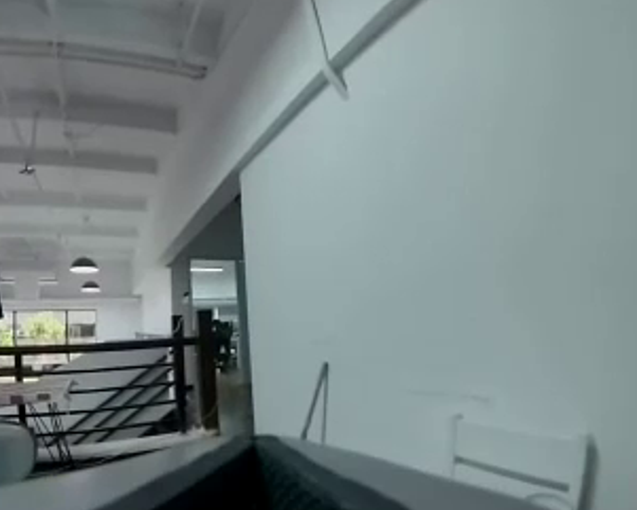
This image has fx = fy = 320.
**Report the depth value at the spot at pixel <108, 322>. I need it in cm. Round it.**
460 centimeters

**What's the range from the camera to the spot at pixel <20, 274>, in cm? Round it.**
393 centimeters

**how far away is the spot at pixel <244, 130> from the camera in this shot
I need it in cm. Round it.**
181 centimeters

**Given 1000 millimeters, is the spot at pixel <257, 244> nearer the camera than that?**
No

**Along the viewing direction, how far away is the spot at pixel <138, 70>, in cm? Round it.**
241 centimeters

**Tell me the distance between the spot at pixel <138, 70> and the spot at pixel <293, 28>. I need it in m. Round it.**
1.86 meters

